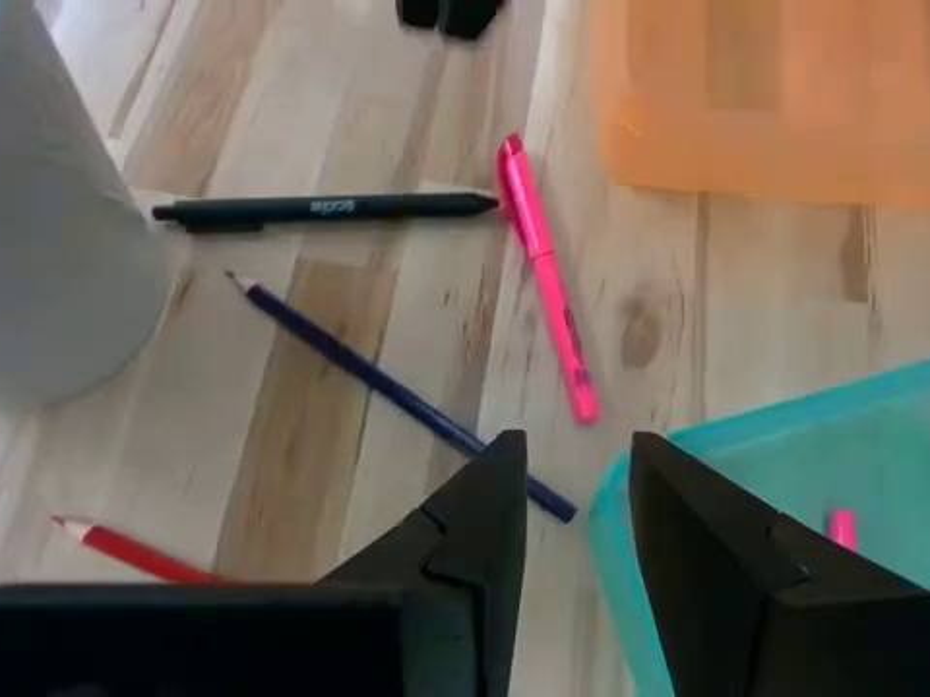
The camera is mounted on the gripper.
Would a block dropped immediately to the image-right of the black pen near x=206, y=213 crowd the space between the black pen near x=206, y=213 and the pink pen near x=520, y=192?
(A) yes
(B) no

A

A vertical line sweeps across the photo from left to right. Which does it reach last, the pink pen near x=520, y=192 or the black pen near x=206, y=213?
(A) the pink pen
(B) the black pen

A

